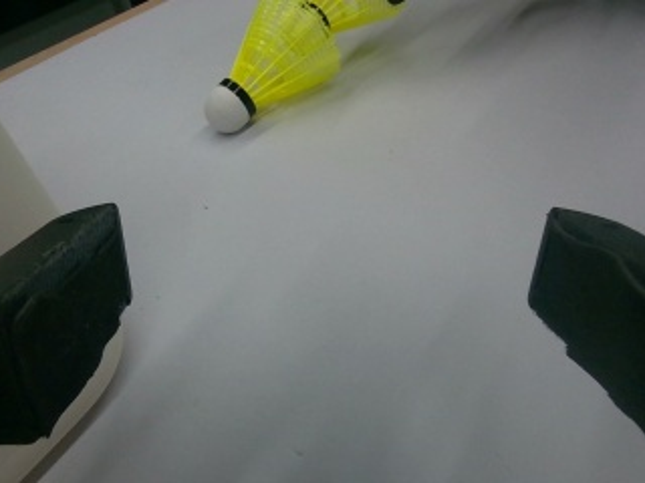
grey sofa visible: False.
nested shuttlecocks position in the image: 281,67
